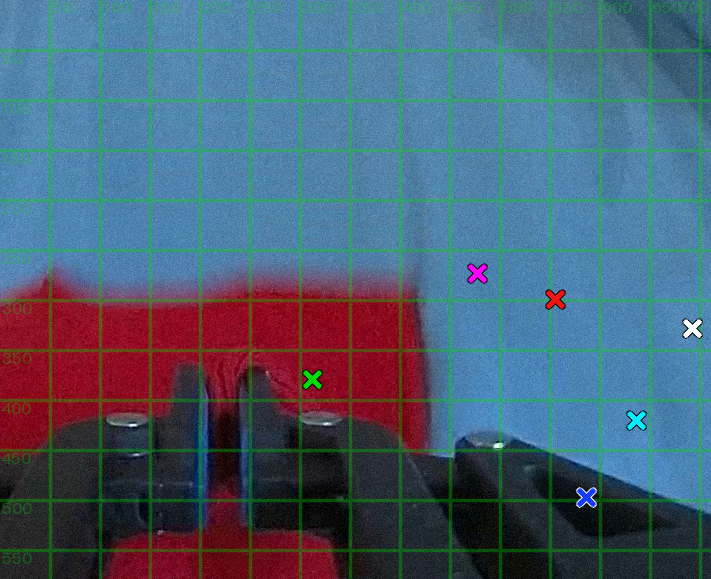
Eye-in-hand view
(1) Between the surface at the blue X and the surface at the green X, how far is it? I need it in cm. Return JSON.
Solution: {"result_cm": 32.2}
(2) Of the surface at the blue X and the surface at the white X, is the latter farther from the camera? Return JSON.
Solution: {"result": true}
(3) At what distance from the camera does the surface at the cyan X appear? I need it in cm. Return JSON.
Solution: {"result_cm": 35.7}
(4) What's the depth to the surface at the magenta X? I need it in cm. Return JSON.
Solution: {"result_cm": 43.6}
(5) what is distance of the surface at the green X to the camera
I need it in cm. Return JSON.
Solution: {"result_cm": 40.4}
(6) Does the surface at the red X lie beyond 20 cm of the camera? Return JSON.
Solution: {"result": true}
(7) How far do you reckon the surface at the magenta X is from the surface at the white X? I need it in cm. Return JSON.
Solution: {"result_cm": 12.6}
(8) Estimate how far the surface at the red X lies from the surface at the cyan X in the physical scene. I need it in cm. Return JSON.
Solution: {"result_cm": 8.5}
